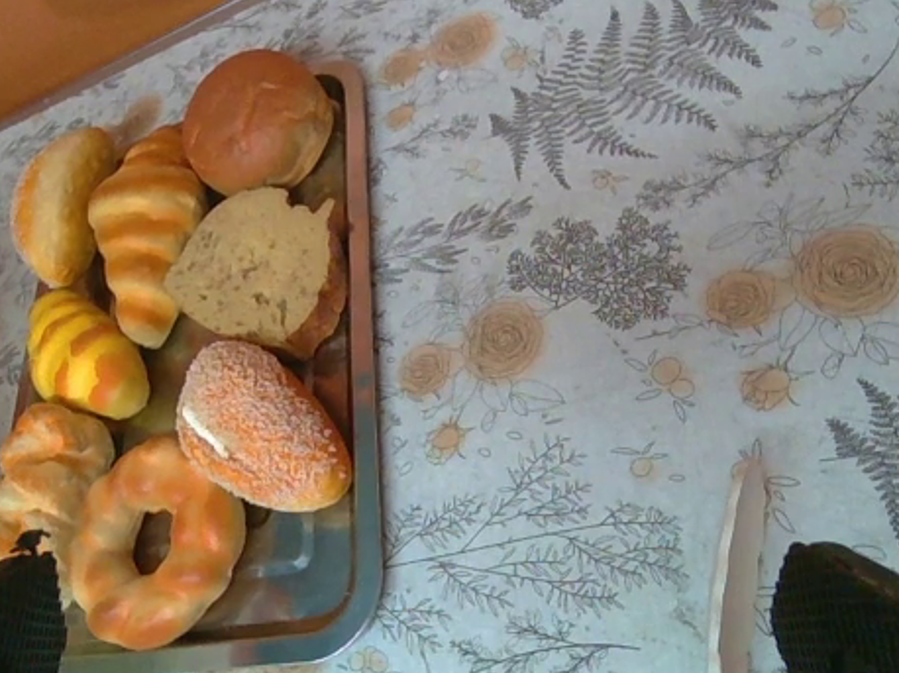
Move the round brown bun at 260,110, not the camera: which way, horizontally, gets it centred in the image? -> Right.
Using the wrist camera's axes, express the position of the tray lip at 348,621 relative to the round brown bun at 260,110 as left/right, up/down and forward/back distances. Give it in m. -> 0.057 m to the right, 0.251 m down, 0.100 m back.
When the oval sesame bun at 256,432 is moved to the round brown bun at 260,110, is the motion up or down in the image? -> Up.
After the gripper moves 0.4 m in its pointing direction, are the fingertips beyond the point level with the oval sesame bun at 256,432? Write 1 for yes and 0 for no. -> 1
right or left: which way should the oval sesame bun at 256,432 be moved, in this photo, to come into line with the gripper? -> Right.
